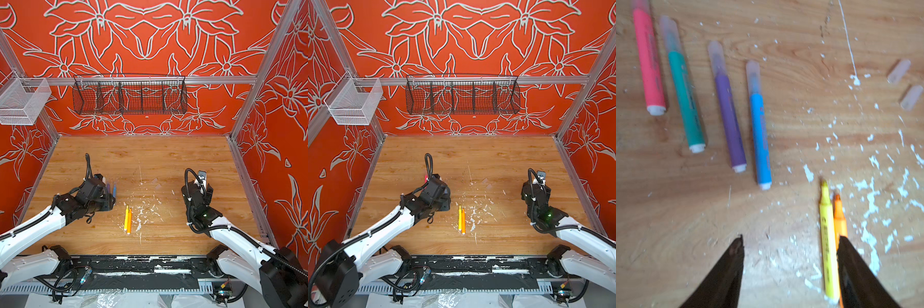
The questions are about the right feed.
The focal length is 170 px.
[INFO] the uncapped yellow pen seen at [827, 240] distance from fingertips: 122 millimeters
